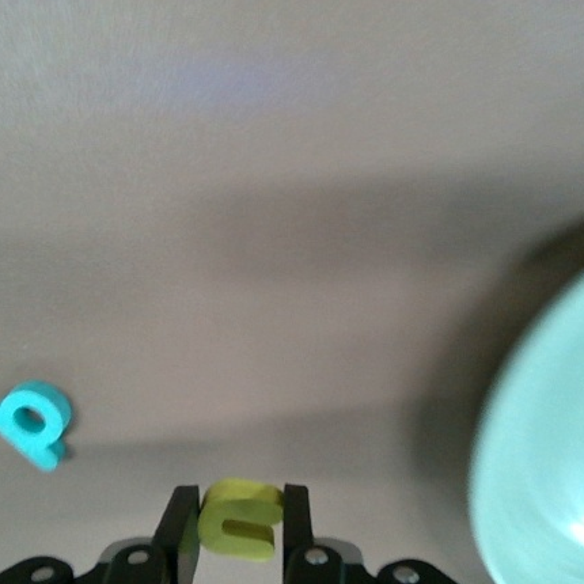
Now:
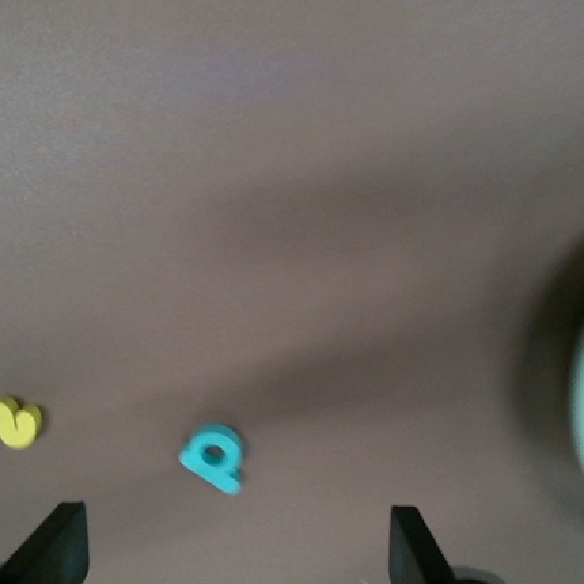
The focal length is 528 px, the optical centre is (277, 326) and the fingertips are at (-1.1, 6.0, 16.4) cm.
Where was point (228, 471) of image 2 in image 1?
[45, 443]
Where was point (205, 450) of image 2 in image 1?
[22, 411]
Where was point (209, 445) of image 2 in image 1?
[29, 407]
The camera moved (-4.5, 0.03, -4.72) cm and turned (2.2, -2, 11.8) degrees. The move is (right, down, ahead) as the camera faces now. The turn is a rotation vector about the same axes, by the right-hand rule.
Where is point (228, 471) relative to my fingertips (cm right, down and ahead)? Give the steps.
Same point in image 1: (45, 443)
Lens distortion: small
With the camera's turn undone = (45, 443) rotated by (-2.2, 2, -11.8) degrees = (95, 506)
Disparity in x = 95 - 228 = -133 px
Pixels from centre = 95 - 277 = -182 px
Depth = (focal length × move right - pixels from centre × move ahead) / disparity = (528 × (-4.5) - (-182) × (-4.72)) / (-133) = (-2376 - 859.04) / (-133) = -3235.04 / (-133) = 24.3 cm
Right of the camera = (x - centre x) × depth / focal length = (228 - 277) × 24.3 / 528 = -2.3 cm
Down from the camera = (y - centre y) × depth / focal length = (471 - 326) × 24.3 / 528 = 6.7 cm
From the fingertips = (right, down, depth) - fingertips = (-2.3, 6.7, 24.3) - (-1.1, 6.0, 16.4) = (-1.2, 0.7, 7.9) cm
Is that point where the fingertips would close? no
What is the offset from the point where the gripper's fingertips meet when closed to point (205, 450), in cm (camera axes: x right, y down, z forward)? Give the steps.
Same point in image 1: (22, 411)
Lens distortion: small
With the camera's turn undone = (22, 411) rotated by (-2.2, 2, -11.8) degrees = (67, 479)
Disparity in x = 67 - 205 = -138 px
Pixels from centre = 67 - 277 = -210 px
Depth = (focal length × move right - pixels from centre × move ahead) / disparity = (528 × (-4.5) - (-210) × (-4.72)) / (-138) = (-2376 - 991.2) / (-138) = -3367.2 / (-138) = 24.4 cm
Right of the camera = (x - centre x) × depth / focal length = (205 - 277) × 24.4 / 528 = -3.3 cm
Down from the camera = (y - centre y) × depth / focal length = (450 - 326) × 24.4 / 528 = 5.7 cm
From the fingertips = (right, down, depth) - fingertips = (-3.3, 5.7, 24.4) - (-1.1, 6.0, 16.4) = (-2.2, -0.3, 8.0) cm
Is that point where the fingertips would close? no
